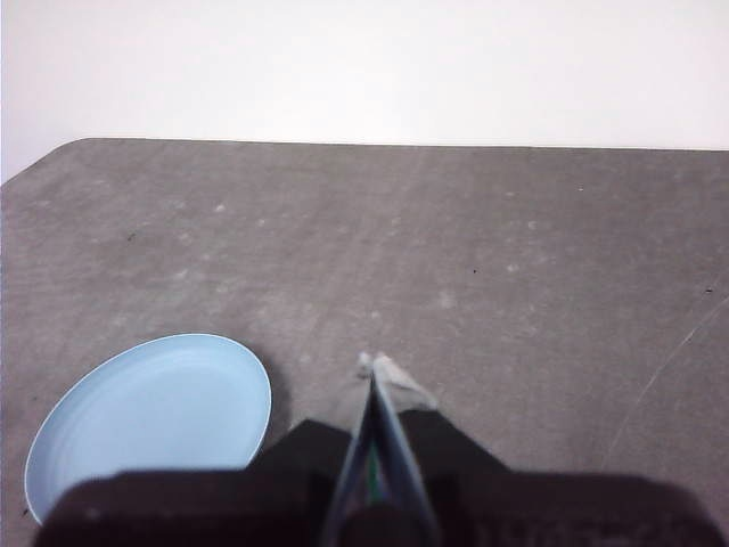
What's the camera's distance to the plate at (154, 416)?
46.1 cm.
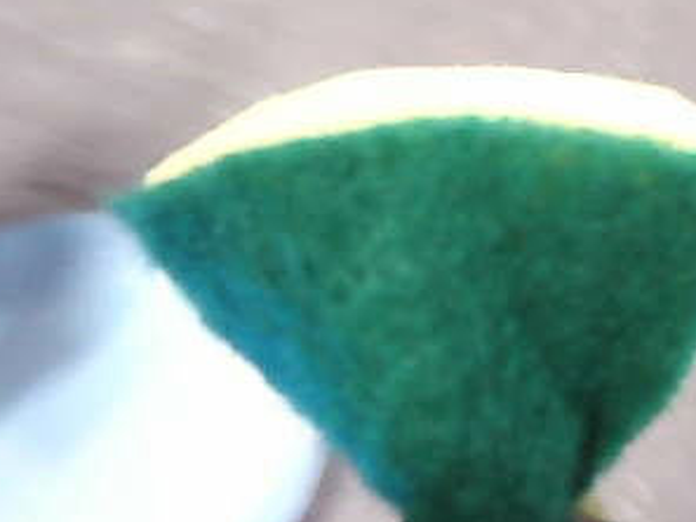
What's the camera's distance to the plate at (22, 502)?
43.0 cm.
